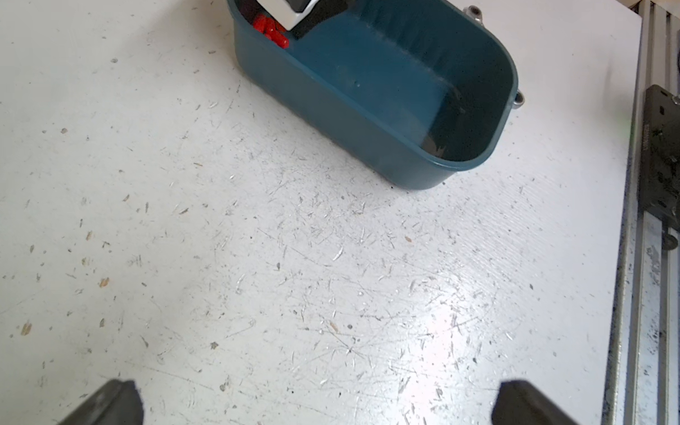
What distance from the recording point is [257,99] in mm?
320

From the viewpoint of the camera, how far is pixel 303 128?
32.4 centimetres

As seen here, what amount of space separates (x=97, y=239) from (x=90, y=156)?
2.35 inches

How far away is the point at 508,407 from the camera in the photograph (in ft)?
0.315

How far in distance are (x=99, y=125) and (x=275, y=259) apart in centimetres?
16.3

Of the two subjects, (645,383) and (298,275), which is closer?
(298,275)

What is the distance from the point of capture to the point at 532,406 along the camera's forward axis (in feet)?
0.285

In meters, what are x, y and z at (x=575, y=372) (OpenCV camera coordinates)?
(0.187, 0.118, 0.322)

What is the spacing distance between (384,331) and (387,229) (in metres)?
0.075

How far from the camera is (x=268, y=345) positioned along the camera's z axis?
0.839 ft

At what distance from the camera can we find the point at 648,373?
340 mm

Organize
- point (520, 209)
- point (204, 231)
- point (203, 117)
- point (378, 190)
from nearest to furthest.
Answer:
1. point (204, 231)
2. point (203, 117)
3. point (378, 190)
4. point (520, 209)

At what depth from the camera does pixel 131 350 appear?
9.05 inches

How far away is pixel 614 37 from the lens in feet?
1.769

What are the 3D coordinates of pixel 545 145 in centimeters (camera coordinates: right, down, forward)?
(21.7, -6.8, 41.1)

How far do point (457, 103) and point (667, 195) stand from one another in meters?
0.248

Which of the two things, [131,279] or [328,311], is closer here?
[131,279]

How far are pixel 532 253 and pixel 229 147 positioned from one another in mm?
280

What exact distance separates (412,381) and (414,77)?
265mm

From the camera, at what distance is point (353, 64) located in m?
0.367

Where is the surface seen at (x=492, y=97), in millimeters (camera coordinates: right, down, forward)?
(140, -101, 352)

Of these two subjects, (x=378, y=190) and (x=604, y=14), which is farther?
(x=604, y=14)

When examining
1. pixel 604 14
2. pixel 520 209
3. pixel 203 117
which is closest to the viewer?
pixel 203 117
